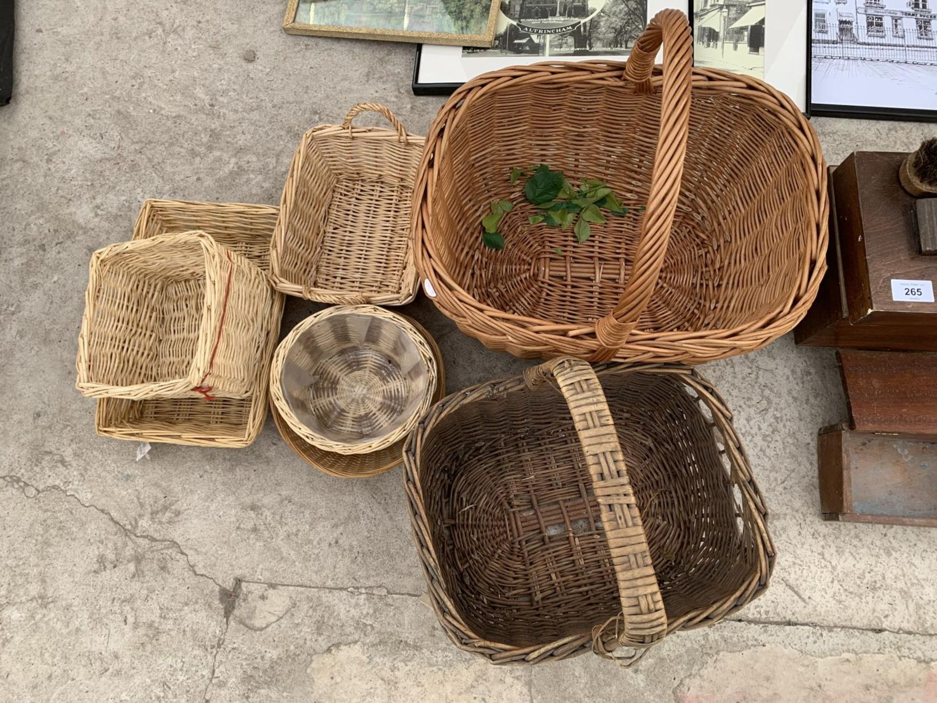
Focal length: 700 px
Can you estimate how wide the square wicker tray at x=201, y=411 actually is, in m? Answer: 0.229 metres
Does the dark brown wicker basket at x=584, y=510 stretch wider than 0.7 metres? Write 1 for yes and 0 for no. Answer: 0
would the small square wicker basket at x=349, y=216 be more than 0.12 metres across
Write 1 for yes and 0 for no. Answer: 1
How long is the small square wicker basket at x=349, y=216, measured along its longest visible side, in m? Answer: 0.269 metres
